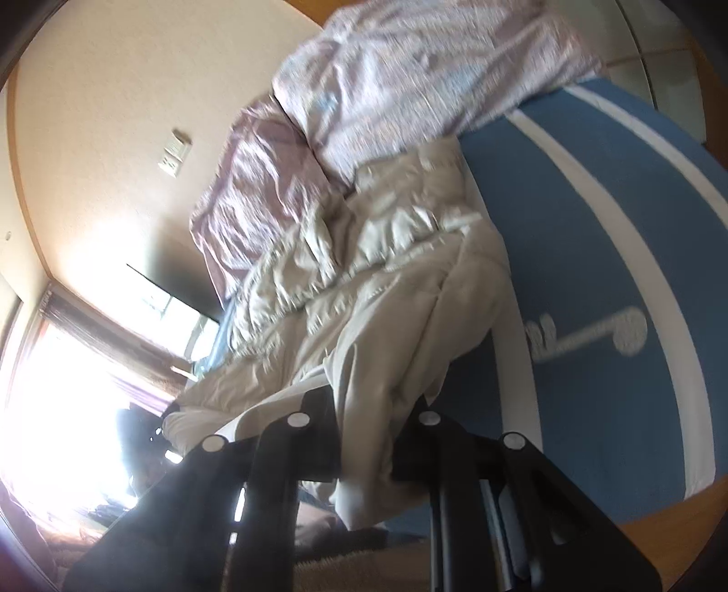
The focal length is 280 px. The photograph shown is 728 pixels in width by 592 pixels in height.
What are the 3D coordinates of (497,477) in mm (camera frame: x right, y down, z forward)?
(39, 52, 62)

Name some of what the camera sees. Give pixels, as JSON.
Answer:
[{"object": "bright window", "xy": [67, 386]}]

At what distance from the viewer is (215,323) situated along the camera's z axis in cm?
130.5

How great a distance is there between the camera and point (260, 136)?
1.695ft

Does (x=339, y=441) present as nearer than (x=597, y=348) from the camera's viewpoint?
Yes

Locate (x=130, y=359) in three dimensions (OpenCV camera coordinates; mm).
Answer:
(-3123, 839, 2719)

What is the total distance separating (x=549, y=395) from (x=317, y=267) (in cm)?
29.7

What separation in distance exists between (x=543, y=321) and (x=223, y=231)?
0.794 m

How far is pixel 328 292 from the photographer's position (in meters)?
0.345

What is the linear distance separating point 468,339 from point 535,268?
151 mm

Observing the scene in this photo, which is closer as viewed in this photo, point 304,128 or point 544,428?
point 544,428

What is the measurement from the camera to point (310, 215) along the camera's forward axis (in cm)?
37.1

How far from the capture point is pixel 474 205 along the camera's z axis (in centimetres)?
30.5

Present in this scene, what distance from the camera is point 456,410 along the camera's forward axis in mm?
200

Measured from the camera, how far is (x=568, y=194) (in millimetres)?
211

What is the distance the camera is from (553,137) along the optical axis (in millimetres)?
253

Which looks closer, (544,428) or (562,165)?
(544,428)

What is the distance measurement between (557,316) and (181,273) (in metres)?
1.490
